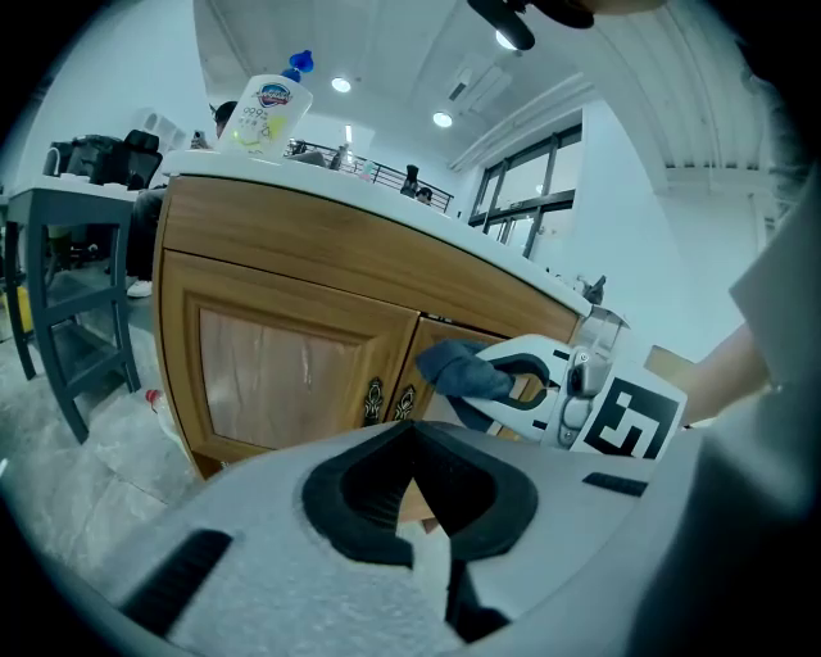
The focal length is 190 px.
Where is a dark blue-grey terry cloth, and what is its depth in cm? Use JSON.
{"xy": [452, 366], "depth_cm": 17.9}
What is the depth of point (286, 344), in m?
0.173
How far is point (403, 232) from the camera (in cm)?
16.4
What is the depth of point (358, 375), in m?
0.198
